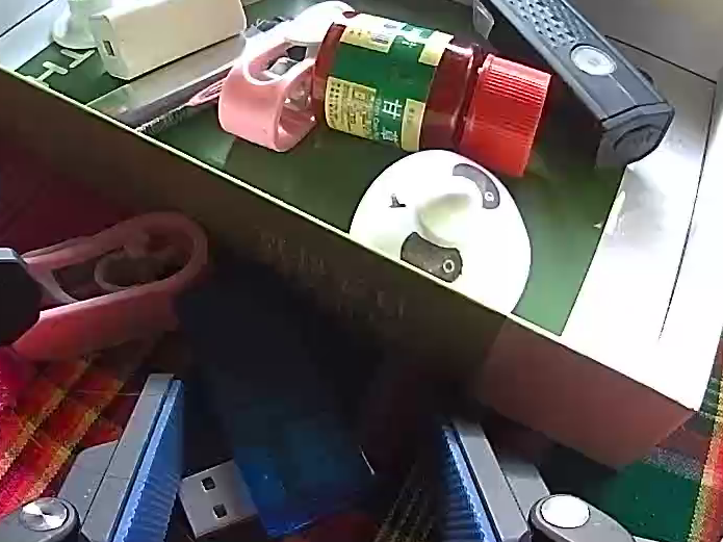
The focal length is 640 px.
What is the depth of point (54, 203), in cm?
16.7
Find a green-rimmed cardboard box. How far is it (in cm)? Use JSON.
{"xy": [602, 373], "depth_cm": 9.4}
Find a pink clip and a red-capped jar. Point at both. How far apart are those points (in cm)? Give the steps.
Pink clip: pixel (119, 280), depth ≈ 14.0 cm
Red-capped jar: pixel (424, 88), depth ≈ 14.5 cm
Gap in the image plane ≈ 8.3 cm
Depth gap = 14.5 - 14.0 = 0.5 cm
Total distance = √(gap in the image plane² + depth gap²) = √(8.3² + 0.5²) = 8.3 cm
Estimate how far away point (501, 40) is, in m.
0.18
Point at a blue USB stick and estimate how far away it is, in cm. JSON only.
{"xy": [280, 438], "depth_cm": 11.3}
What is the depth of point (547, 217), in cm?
15.3
